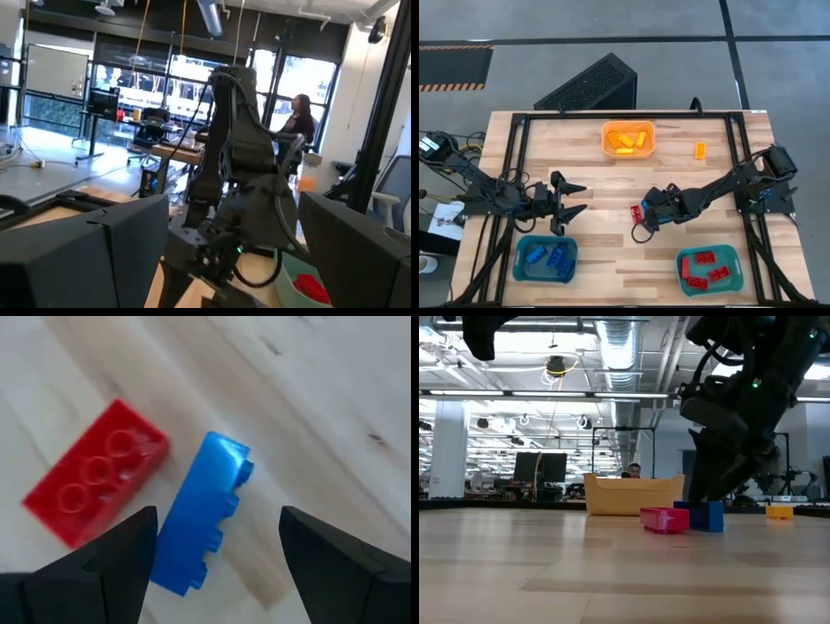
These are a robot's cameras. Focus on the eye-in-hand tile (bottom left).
the red block at (x=95, y=474) from gripper fingertips: 6 centimeters
the blue block at (x=203, y=509) depth value: 11 centimeters
